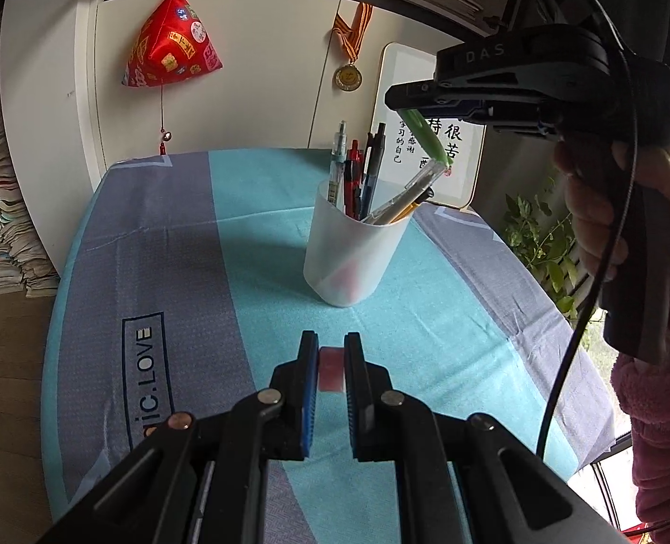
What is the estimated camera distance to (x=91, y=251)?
0.23 m

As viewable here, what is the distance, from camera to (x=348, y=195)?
0.23 meters

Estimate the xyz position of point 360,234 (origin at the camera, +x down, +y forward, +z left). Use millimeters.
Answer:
(-26, 200, -17)

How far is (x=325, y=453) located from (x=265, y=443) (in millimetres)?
128

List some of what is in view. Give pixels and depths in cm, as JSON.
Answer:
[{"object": "small red eraser", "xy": [331, 369], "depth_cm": 11.8}, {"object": "green pen", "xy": [425, 140], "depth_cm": 17.0}, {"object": "translucent white pen cup", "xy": [354, 254], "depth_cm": 21.4}]

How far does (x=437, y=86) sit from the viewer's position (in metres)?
0.14

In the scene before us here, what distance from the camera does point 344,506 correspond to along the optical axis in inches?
5.68

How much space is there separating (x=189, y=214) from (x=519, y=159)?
0.89 metres

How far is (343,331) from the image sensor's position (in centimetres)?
24.3

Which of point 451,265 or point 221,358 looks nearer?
point 221,358

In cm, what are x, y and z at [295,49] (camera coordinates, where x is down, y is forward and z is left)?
(-47.8, 48.8, 8.5)

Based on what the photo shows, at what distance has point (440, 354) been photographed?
0.25 m

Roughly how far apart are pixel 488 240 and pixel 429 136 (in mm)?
294

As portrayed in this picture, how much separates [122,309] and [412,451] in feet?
0.81

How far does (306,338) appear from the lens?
116mm

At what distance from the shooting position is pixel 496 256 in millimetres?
379

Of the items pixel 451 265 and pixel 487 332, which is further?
pixel 451 265

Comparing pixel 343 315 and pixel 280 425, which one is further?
pixel 343 315
